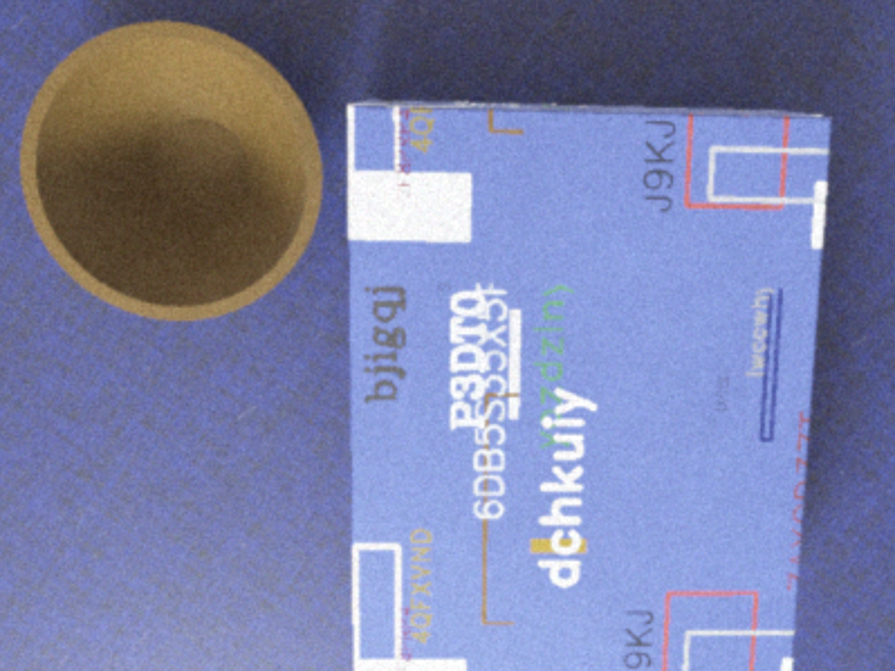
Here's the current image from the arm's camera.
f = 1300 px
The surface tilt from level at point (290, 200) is 62°.
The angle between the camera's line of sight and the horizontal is 79°.
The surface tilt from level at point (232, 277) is 64°.
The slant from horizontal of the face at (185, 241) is 53°.
